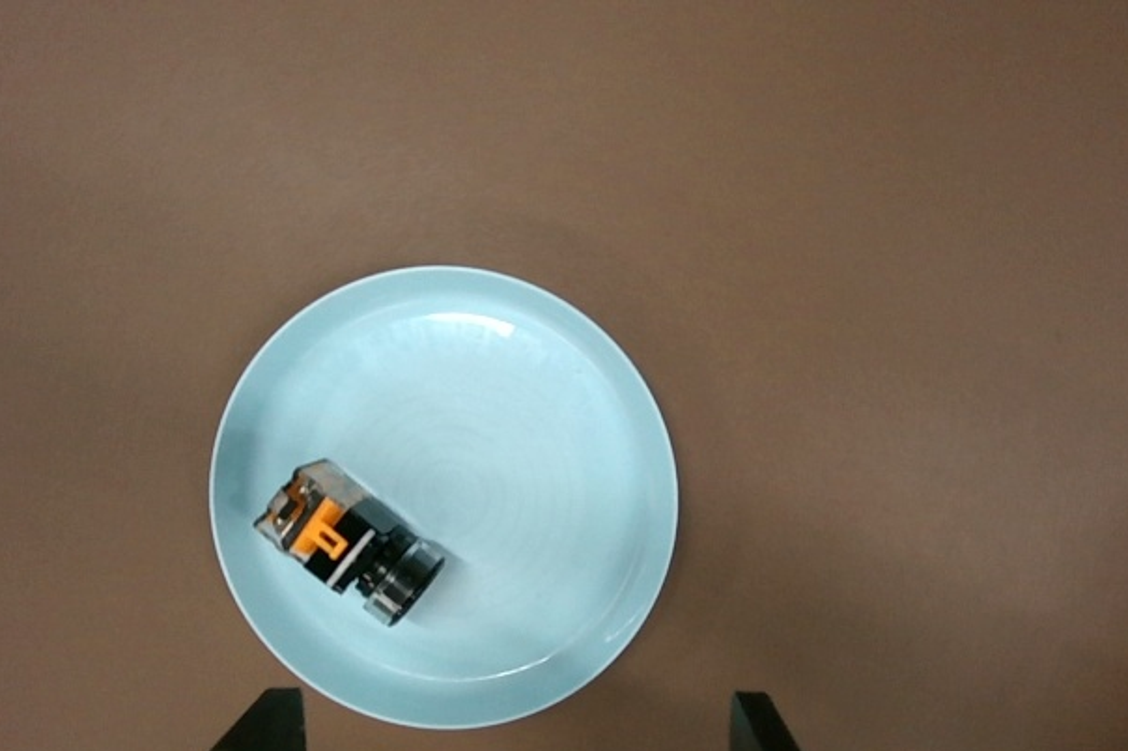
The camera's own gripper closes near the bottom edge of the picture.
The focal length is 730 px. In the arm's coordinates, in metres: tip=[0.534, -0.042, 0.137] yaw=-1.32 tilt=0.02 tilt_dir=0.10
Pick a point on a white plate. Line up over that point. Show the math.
White plate: at (464, 391)
Going straight down, the gripper lands at: (537, 580)
Error right in the image ≈ -0.028 m
Error up in the image ≈ 0.079 m
Image right, in the arm's axes = (cos(yaw), sin(yaw)) = (cos(-1.32), sin(-1.32)) = (0.248, -0.969)
Image up, in the arm's axes = (-sin(yaw), cos(yaw)) = (0.969, 0.248)
Move = error right · image right + error up · image up = -0.028 · (0.248, -0.969) + 0.079 · (0.969, 0.248) = (0.070, 0.047) m
Goal = tip + move = (0.534, -0.042) + (0.070, 0.047) = (0.604, 0.005) m
Distance to move = √(0.070² + 0.047²) = 0.084 m
Lined up to begin with (within 0.02 m)? 0.084 ≥ 0.02, so no
